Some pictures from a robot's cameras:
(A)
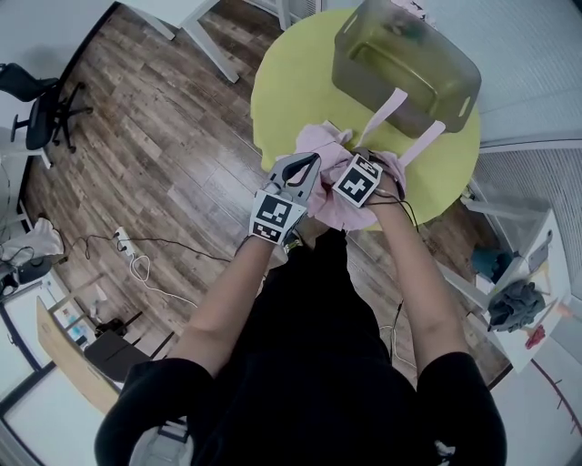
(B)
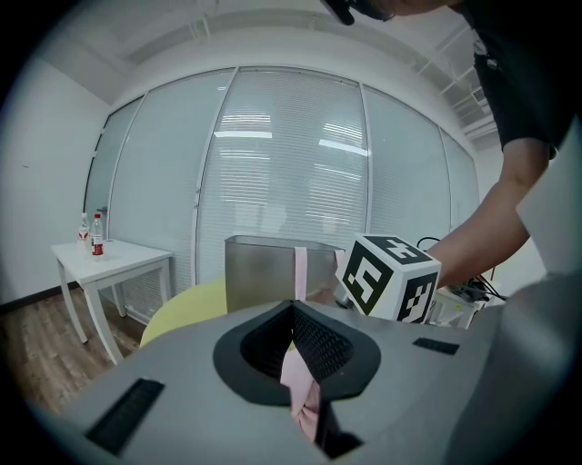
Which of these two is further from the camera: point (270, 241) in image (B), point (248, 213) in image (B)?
Point (248, 213) in image (B).

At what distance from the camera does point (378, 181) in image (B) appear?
82.8 cm.

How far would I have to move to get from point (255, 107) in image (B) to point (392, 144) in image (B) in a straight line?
106.3 cm.

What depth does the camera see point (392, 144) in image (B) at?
82.6 cm.

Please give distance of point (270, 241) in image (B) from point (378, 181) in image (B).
84.0 cm.

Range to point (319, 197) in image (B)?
81.4 cm.

